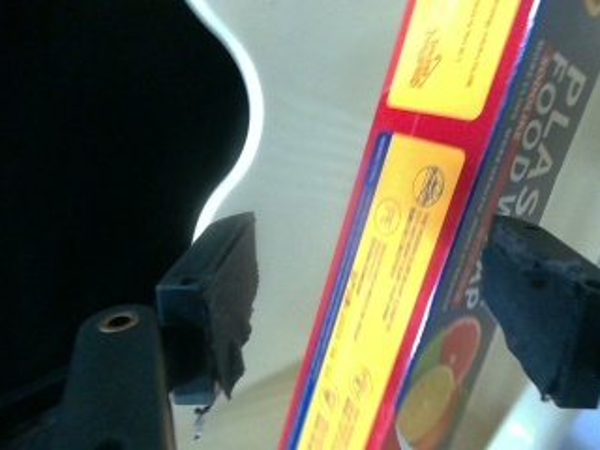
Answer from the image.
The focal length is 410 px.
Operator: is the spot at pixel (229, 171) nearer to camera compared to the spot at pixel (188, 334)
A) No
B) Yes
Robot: A
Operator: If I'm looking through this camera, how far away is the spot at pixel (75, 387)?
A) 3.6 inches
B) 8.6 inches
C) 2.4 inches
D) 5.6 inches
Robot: C
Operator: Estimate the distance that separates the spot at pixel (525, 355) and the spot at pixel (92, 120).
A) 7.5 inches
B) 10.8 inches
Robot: A
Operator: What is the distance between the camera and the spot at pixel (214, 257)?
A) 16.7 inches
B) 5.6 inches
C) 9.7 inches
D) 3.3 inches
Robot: D
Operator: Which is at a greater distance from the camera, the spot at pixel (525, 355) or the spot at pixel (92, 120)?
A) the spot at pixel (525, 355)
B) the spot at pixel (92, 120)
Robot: B
